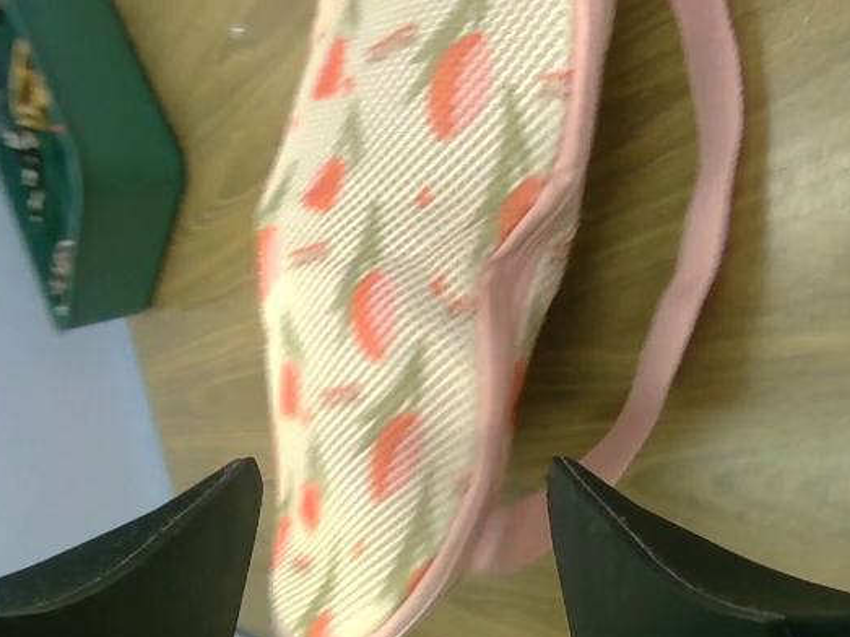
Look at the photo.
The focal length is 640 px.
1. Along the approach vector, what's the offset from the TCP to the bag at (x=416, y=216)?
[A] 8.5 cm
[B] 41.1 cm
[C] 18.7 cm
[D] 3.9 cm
A
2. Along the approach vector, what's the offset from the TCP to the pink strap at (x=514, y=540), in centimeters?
1.5 cm
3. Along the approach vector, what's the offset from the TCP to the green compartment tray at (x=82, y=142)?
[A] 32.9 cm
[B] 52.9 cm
A
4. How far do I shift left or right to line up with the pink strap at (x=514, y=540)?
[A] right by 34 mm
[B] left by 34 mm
A
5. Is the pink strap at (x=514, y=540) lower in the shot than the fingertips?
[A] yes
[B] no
A
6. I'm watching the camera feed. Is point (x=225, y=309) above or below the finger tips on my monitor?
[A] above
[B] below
A
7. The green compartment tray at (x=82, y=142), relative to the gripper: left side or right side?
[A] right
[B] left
B
